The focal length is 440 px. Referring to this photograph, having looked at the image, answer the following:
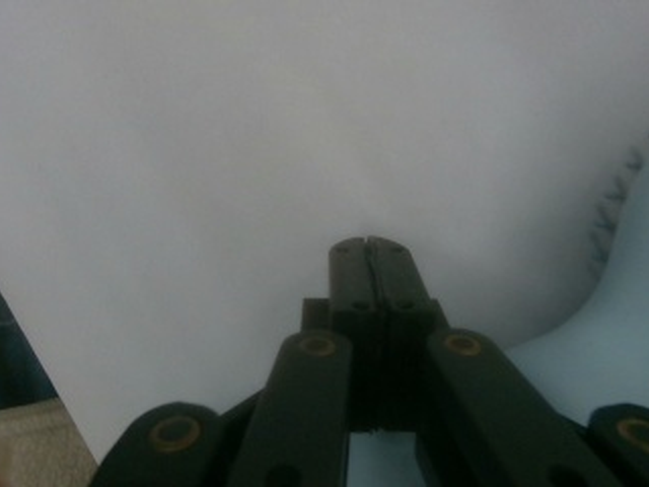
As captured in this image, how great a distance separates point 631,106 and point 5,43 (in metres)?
0.21

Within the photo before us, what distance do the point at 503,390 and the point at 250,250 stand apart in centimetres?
9.8

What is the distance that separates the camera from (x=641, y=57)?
0.12 metres

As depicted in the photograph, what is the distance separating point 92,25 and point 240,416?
5.82 inches

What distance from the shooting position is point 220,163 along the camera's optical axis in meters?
0.14

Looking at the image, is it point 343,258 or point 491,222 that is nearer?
point 343,258

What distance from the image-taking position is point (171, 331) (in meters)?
0.15

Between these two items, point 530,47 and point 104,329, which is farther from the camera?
point 104,329

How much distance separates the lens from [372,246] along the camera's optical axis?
103 mm

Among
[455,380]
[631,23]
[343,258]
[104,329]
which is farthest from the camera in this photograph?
[104,329]

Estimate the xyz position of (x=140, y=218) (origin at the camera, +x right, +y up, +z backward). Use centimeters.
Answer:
(-6.2, 0.9, -15.0)

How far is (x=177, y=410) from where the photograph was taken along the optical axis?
6.0 cm

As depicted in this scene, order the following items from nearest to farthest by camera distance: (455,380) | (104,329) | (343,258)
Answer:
(455,380)
(343,258)
(104,329)

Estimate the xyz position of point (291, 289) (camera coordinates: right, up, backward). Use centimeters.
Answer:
(-1.1, -1.5, -14.2)

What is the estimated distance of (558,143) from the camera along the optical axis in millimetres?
126

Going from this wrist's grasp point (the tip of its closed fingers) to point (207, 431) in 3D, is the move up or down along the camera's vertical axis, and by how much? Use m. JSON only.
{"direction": "down", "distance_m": 0.018}

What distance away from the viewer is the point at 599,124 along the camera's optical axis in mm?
124

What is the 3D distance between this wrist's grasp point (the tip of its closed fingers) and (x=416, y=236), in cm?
3.1

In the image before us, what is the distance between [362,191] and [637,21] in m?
0.09

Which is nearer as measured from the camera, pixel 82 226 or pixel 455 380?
pixel 455 380

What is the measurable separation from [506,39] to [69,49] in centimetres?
14.3

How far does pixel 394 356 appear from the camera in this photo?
0.08 meters

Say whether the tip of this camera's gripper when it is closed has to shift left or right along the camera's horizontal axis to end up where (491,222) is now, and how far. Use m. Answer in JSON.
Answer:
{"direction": "right", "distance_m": 0.041}

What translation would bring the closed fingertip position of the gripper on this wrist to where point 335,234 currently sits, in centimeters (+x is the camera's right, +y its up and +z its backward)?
(-0.6, 0.9, -2.7)

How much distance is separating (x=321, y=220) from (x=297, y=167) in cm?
1.8

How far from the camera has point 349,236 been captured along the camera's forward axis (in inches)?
5.46

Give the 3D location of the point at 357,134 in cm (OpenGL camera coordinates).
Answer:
(1.0, 3.3, -13.6)
